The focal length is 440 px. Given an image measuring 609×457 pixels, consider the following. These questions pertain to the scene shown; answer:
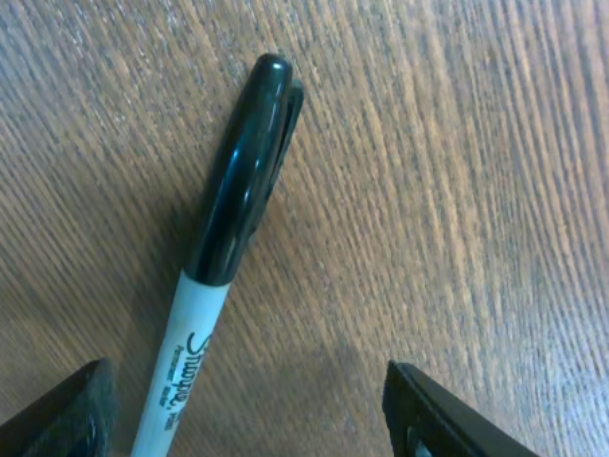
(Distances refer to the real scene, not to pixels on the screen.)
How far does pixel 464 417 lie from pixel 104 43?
9.7cm

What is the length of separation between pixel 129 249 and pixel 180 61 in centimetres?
4.9

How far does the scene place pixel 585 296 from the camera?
11.5 centimetres

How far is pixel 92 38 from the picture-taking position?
0.285 feet

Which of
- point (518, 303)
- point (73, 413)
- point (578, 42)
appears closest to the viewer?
point (73, 413)

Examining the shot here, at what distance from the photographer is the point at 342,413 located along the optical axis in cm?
13.3

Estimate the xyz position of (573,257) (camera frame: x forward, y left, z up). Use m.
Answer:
(0.111, -0.063, -0.007)

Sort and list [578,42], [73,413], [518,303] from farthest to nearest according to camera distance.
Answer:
[518,303]
[578,42]
[73,413]

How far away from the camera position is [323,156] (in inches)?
3.90

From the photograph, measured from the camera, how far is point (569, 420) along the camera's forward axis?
0.438 feet

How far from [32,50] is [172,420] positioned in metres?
0.101

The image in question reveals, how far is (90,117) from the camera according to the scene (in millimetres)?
94

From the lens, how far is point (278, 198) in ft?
0.339

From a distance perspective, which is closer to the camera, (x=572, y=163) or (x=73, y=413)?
(x=73, y=413)

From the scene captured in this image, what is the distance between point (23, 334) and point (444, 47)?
0.437 ft

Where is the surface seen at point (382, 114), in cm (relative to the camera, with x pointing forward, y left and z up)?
(9.5, -1.6, 2.4)

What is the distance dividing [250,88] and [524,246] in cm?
7.4

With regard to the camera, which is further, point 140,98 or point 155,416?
point 155,416

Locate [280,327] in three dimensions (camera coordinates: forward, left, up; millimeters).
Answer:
(119, 7, -27)

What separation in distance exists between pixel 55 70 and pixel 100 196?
0.099 feet

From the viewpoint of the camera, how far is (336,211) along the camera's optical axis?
4.13 inches

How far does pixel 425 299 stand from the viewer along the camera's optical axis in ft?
0.379

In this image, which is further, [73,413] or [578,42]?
[578,42]
